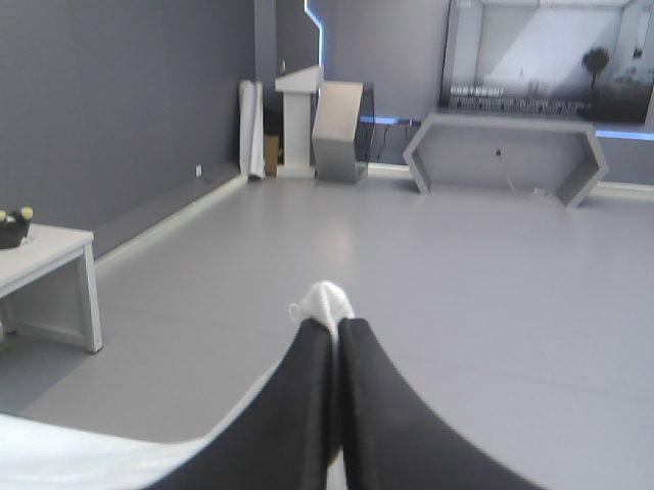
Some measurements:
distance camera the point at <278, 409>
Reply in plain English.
The camera sees the point at <278, 409> at a depth of 81 millimeters.

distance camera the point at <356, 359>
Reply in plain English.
The camera sees the point at <356, 359> at a depth of 97 millimeters.

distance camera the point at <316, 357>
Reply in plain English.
The camera sees the point at <316, 357> at a depth of 99 millimeters.

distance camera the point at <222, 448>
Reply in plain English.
The camera sees the point at <222, 448> at a depth of 70 millimeters.

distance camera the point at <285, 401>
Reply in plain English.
The camera sees the point at <285, 401> at a depth of 83 millimeters.

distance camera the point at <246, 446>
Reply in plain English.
The camera sees the point at <246, 446> at a depth of 70 millimeters.

